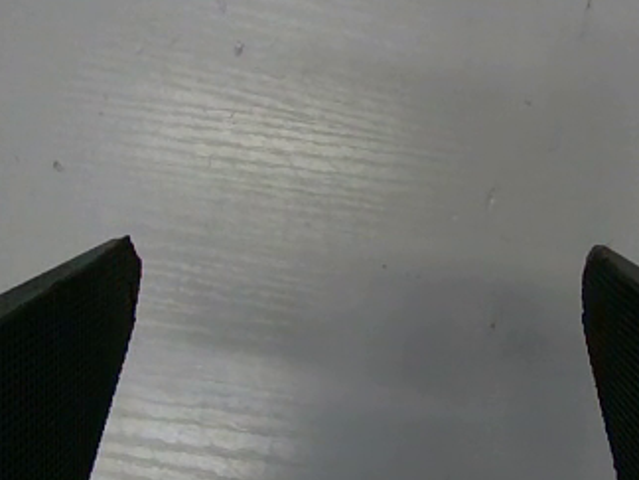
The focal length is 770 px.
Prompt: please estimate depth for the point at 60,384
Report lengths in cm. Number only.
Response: 12.4

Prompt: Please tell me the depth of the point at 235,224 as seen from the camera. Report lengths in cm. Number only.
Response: 23.9

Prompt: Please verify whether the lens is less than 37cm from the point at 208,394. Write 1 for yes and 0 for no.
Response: 1

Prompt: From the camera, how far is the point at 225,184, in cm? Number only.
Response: 23.9

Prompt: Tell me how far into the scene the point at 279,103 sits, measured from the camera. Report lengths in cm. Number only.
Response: 23.8

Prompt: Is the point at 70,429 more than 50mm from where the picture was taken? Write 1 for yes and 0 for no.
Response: 1

